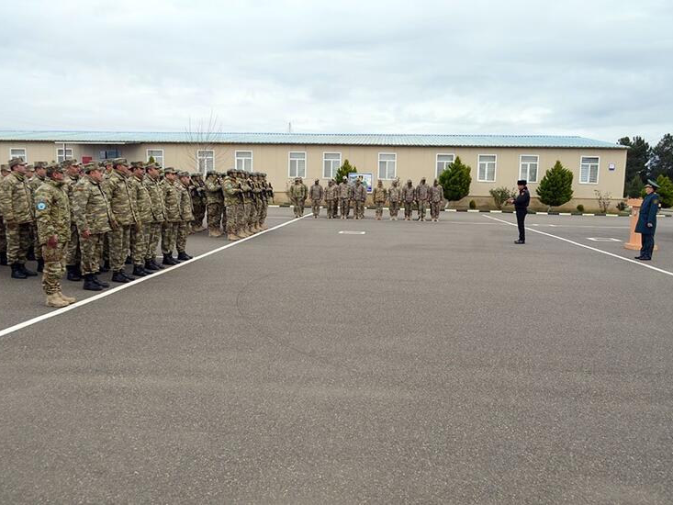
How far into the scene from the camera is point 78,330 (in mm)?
5901

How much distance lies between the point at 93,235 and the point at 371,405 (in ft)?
18.8

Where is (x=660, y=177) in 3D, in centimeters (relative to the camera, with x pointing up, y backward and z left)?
(624, -4849, -2699)

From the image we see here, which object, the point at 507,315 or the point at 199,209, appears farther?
the point at 199,209

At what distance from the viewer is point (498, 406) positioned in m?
4.13

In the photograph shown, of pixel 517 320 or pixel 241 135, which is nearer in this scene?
pixel 517 320

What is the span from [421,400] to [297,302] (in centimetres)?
351

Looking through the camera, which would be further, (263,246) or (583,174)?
(583,174)

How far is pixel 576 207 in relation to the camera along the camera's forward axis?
36.9 m

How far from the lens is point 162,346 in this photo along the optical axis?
5376 mm

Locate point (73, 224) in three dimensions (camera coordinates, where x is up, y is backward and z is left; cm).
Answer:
(43, -884, 406)

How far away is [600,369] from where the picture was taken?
16.5 ft

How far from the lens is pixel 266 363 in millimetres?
4948

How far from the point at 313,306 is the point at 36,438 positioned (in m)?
4.16

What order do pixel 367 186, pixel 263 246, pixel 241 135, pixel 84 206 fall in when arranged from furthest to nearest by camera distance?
pixel 241 135, pixel 367 186, pixel 263 246, pixel 84 206

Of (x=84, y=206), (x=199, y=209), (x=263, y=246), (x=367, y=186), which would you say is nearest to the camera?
(x=84, y=206)

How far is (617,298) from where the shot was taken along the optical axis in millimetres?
8256

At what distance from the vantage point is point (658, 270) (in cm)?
1132

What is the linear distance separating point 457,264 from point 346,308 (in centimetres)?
476

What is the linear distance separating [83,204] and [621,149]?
1430 inches

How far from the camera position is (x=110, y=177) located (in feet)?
29.4

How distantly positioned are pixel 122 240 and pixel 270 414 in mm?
5942

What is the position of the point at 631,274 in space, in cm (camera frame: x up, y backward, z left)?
(-41, -1058, -536)
